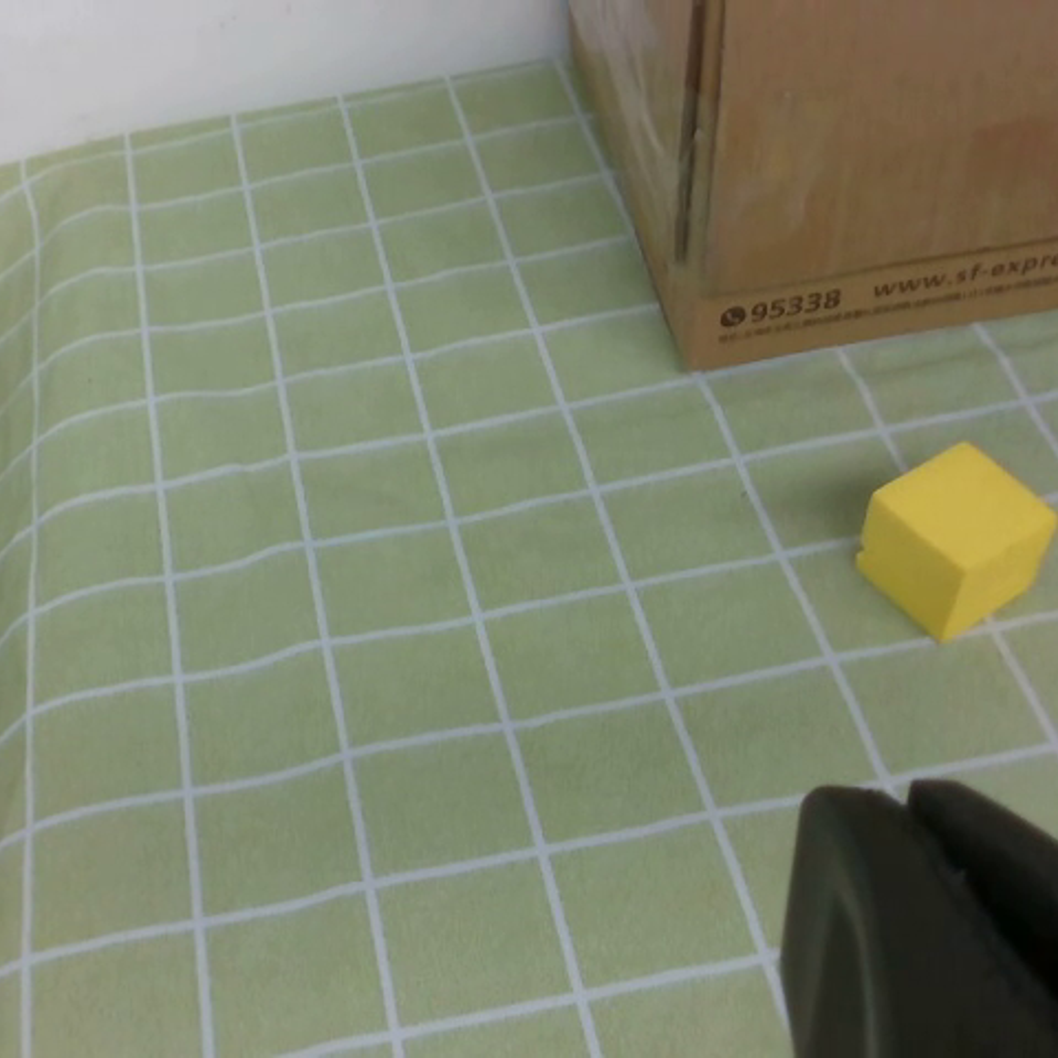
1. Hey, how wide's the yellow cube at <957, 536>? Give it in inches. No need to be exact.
about 2 in
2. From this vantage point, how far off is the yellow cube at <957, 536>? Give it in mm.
about 376 mm
